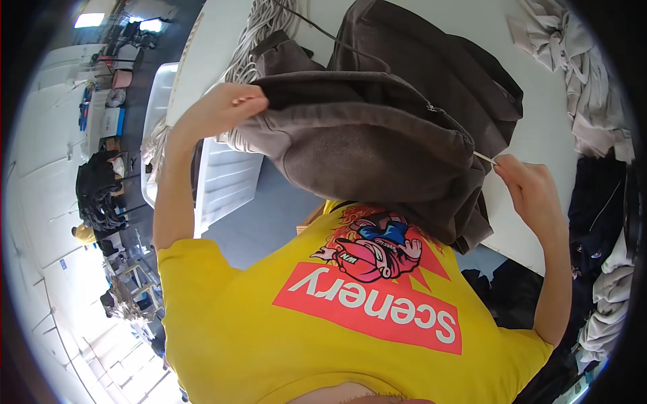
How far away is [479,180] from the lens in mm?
250

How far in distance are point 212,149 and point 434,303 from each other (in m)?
0.94

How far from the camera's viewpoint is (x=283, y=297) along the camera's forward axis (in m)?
0.19

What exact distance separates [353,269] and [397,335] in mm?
91

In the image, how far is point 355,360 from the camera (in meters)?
0.14

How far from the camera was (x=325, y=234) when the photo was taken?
0.30 metres

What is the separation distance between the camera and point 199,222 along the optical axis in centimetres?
92.2

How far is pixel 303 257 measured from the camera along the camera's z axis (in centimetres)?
25.7

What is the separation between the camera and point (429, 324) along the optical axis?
0.17 meters

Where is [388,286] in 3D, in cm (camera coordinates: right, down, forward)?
(7.3, 8.4, 21.3)

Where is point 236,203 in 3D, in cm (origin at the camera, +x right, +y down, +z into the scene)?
(-58.3, -5.4, 130.6)

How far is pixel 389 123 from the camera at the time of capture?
20.7 centimetres

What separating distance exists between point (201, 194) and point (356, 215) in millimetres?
821

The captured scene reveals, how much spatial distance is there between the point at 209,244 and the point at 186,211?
6.5cm

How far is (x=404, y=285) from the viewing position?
21.8 centimetres

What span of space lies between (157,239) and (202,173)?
0.67m

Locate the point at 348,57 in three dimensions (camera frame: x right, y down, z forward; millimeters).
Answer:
(51, -309, 331)

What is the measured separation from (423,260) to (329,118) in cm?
22.5
